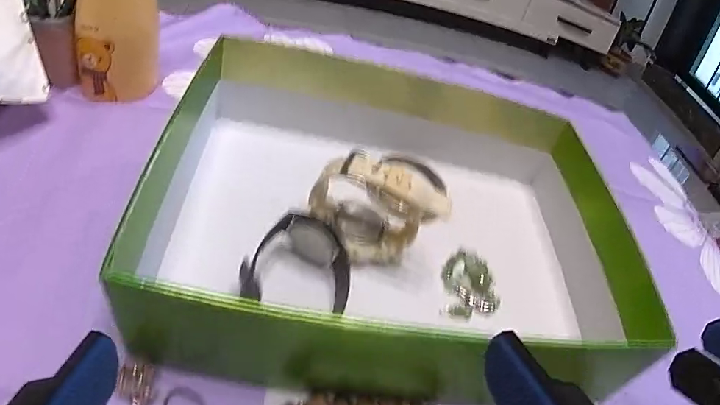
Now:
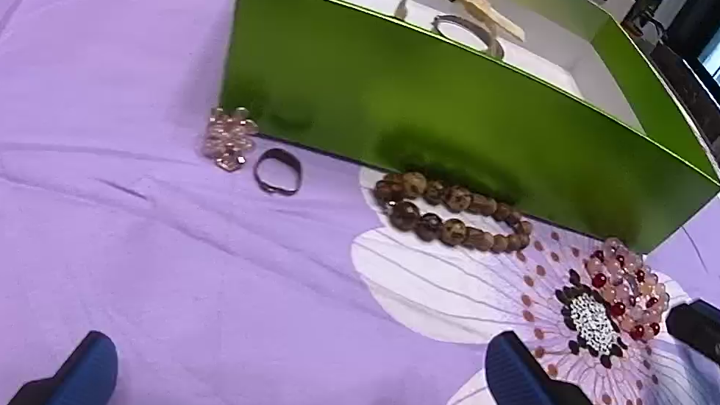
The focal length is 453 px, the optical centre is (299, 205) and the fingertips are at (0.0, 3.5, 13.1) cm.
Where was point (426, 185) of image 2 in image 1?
[333, 400]
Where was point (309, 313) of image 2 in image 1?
out of view
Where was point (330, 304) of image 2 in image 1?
out of view
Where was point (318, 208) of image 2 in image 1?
out of view
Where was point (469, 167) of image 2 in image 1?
[380, 373]
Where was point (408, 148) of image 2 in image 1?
[314, 368]
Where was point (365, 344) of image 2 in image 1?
out of view
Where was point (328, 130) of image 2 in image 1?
[233, 359]
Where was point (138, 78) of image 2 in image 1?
[60, 311]
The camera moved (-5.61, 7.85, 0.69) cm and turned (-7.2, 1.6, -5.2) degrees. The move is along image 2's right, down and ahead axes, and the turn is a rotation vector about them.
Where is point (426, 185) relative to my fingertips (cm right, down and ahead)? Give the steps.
Same point in image 1: (333, 400)
Lens distortion: too large to triangulate
Depth ≈ 19.9 cm
Right of the camera = (x - centre x) × depth / focal length = (426 - 299) × 19.9 / 453 = 5.6 cm
Down from the camera = (y - centre y) × depth / focal length = (185 - 205) × 19.9 / 453 = -0.9 cm
Offset = (right, down, depth) - fingertips = (5.6, -0.9, 19.9) - (0.0, 3.5, 13.1) = (5.6, -4.4, 6.8) cm
Between the fingers? no
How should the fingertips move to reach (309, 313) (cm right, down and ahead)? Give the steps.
Same point in image 1: out of view, so can't triangulate
Depth ≈ 15.5 cm
Right of the camera = (x - centre x) × depth / focal length = (309 - 299) × 15.5 / 453 = 0.3 cm
Down from the camera = (y - centre y) × depth / focal length = (313 - 205) × 15.5 / 453 = 3.7 cm
Offset = (right, down, depth) - fingertips = (0.3, 3.7, 15.5) - (0.0, 3.5, 13.1) = (0.3, 0.2, 2.4) cm
Between the fingers? no
